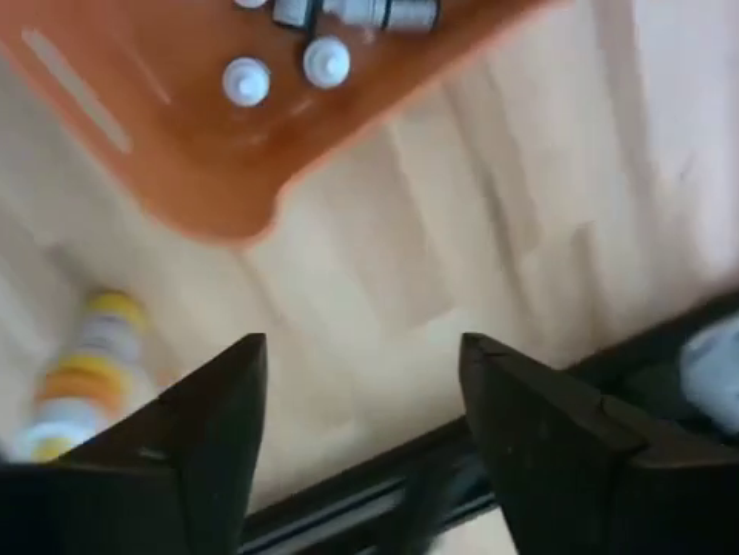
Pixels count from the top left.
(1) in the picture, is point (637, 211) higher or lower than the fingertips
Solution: Higher.
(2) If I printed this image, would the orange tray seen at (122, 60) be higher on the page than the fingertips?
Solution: Yes.
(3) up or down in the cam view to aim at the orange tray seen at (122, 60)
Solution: Up.
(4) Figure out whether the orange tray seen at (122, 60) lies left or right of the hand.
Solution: Left.
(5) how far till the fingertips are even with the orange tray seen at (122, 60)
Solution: About 134mm.
